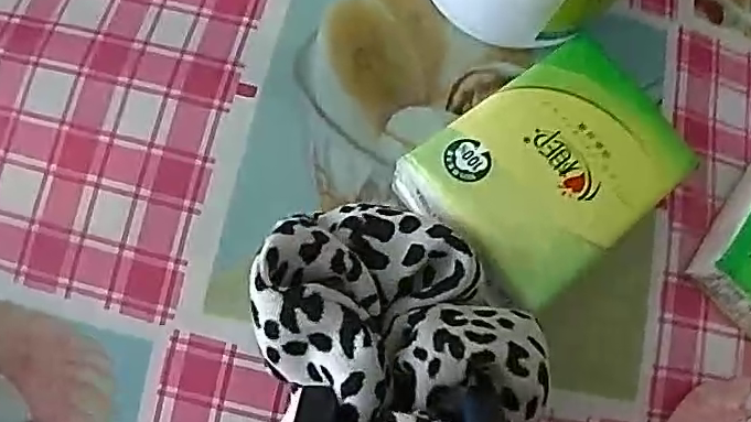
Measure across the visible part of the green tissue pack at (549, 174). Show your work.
True size ≈ 4.6 cm
Edge pixels: (482, 101), (615, 246)
Apparent size = √((615 − 482)² + (246 − 101)²) = 197 px
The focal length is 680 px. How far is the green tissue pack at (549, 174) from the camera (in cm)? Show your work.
Distance = focal length × true size / apparent size = 680 × 4.6 / 197 = 15.9 cm
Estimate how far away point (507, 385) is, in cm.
12.0
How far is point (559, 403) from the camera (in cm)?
16.4
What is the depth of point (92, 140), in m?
0.16
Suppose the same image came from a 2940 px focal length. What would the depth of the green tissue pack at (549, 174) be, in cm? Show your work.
Distance = focal length × true size / apparent size = 2940 × 4.6 / 197 = 68.6 cm
